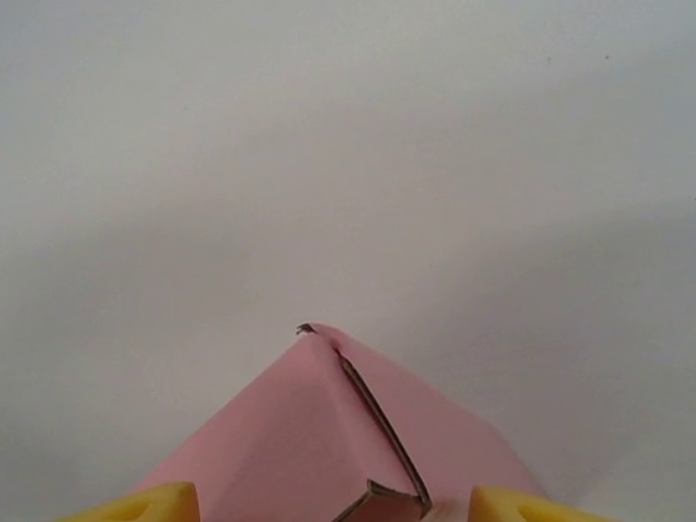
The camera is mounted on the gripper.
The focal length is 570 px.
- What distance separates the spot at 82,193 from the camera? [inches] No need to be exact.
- Maybe 14in.
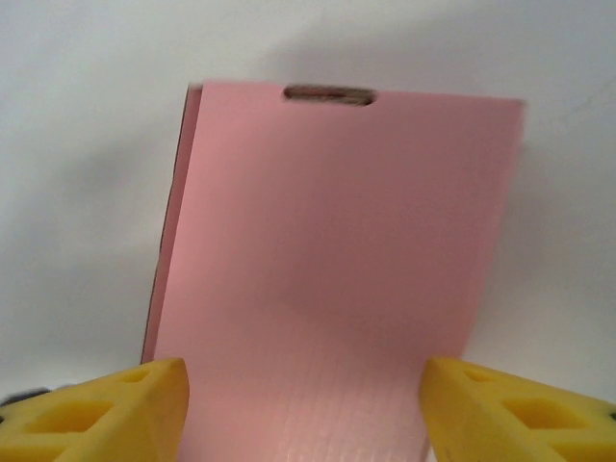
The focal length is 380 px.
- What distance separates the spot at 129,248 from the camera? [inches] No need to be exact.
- Maybe 9in.
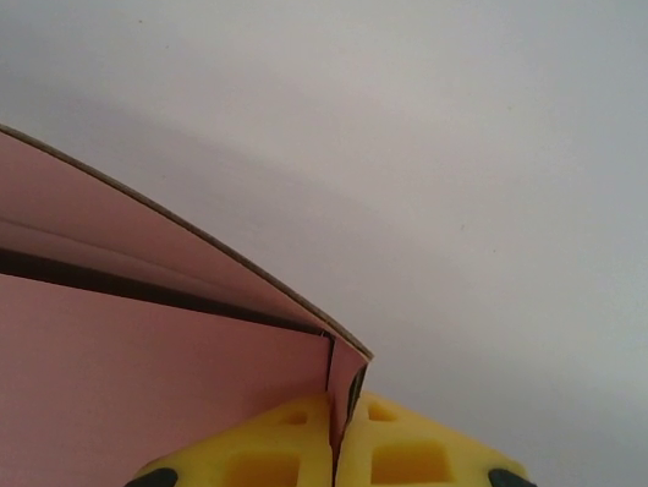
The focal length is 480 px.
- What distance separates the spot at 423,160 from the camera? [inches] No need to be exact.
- Maybe 10in.
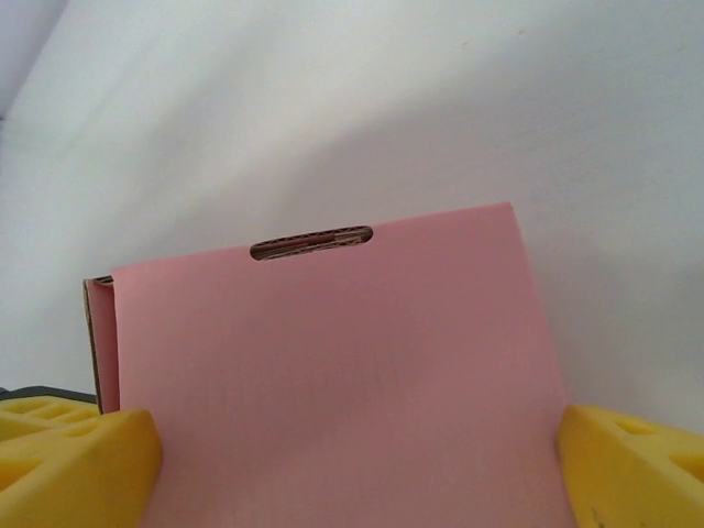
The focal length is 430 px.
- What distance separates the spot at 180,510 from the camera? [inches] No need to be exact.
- Maybe 4in.
